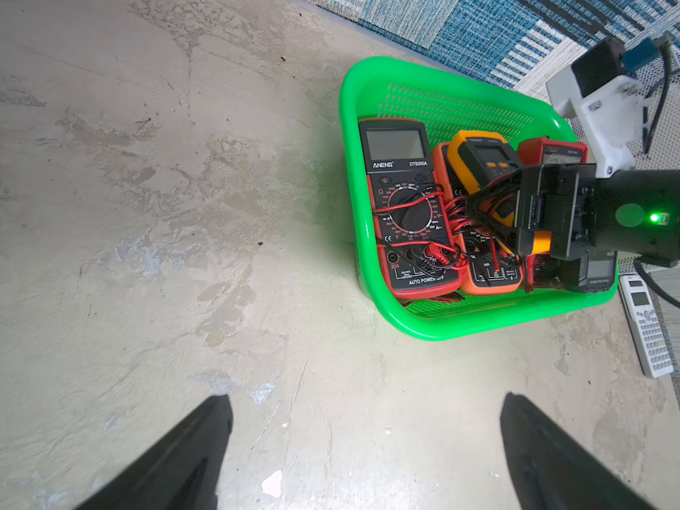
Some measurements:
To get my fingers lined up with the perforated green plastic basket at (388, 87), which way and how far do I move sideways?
Something like 0.9 inches to the right.

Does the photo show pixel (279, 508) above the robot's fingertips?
No.

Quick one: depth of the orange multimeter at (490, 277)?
It's roughly 11.8 inches from the lens.

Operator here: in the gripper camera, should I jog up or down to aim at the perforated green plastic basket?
In the picture, up.

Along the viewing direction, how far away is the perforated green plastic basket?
The perforated green plastic basket sits about 12.0 inches away.

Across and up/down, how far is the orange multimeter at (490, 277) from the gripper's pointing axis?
Aligning the claw with the orange multimeter at (490, 277) in the gripper's frame takes 5.1 inches to the right and 2.9 inches down.

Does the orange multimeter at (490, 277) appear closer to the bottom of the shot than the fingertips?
No.

